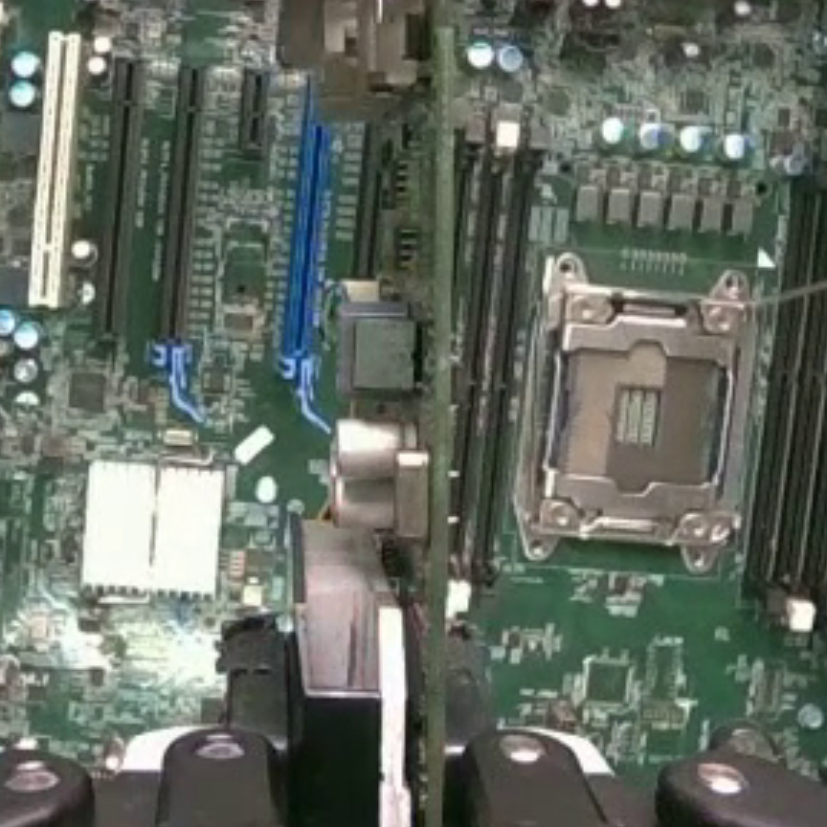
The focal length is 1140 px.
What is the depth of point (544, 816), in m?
0.098
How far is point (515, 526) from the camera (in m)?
0.379
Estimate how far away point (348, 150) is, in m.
0.367
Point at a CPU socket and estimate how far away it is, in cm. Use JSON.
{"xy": [638, 377], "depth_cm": 37.5}
